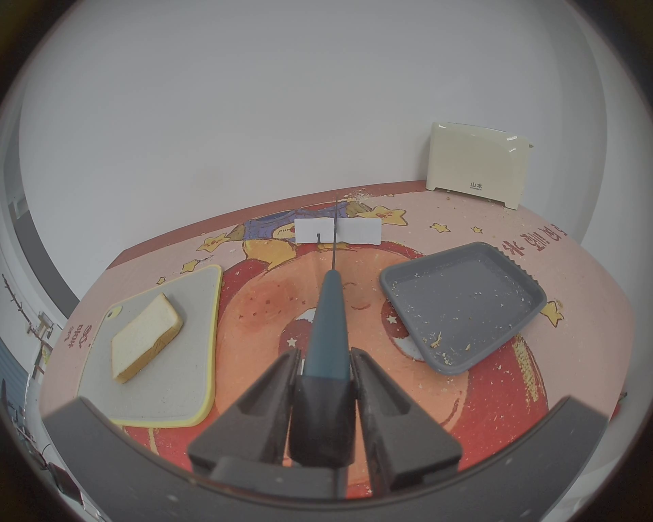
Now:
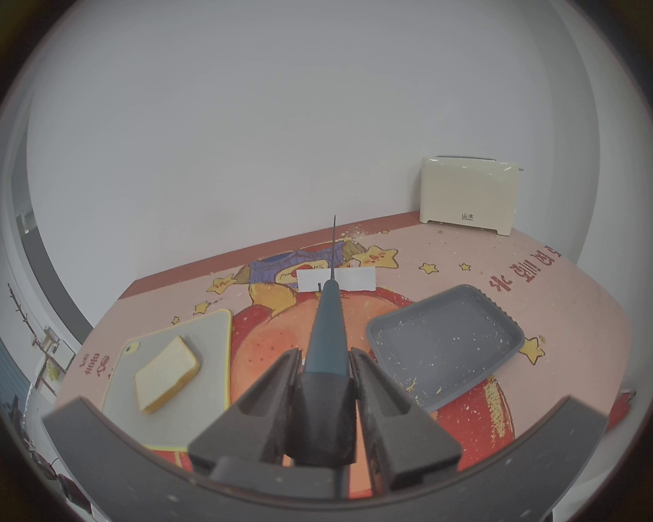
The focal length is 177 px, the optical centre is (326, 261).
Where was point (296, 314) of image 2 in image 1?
[295, 267]
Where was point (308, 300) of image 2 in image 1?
[310, 252]
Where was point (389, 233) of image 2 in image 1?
[395, 196]
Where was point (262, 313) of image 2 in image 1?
[257, 267]
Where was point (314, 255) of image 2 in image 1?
[315, 213]
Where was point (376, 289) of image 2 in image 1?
[386, 243]
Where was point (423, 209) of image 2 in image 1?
[431, 176]
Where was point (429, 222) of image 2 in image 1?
[436, 189]
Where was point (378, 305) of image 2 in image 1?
[389, 258]
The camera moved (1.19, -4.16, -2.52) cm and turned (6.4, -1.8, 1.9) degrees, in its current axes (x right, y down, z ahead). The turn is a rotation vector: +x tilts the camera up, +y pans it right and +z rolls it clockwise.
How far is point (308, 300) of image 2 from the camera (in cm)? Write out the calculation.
Match in image 1: (310, 252)
Lens distortion: small
Without the rotation = (310, 252) rotated by (-6.4, 1.8, -1.9) degrees = (316, 272)
Parallax in y = 272 − 300 = -28 px
Pixels from centre = 272 − 261 = 11 px
Depth = (focal length × move down − pixels from centre × move ahead) ÷ parallax = (177 × (-4.16) − 11 × (-2.52)) ÷ (-28) = (-736.32 − (-27.72)) ÷ (-28) = -708.6 ÷ (-28) = 25.3 cm
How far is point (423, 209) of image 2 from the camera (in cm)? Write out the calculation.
Match in image 1: (431, 176)
Lens distortion: too large to triangulate
Depth ≈ 38.7 cm
